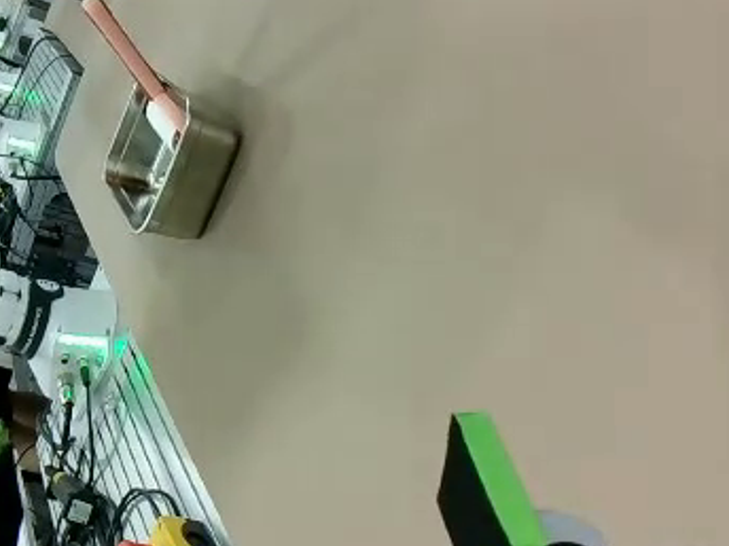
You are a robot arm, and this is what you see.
Find the distance between the spot at x=117, y=502 and the camera. Answer in cm.
It's about 101.5 centimetres away.
How far back from the lens is the spot at x=301, y=176? Answer in cm.
About 55.7 centimetres.
Pick the nearer of the spot at x=90, y=447 and the spot at x=386, y=166.
The spot at x=386, y=166 is nearer the lens.
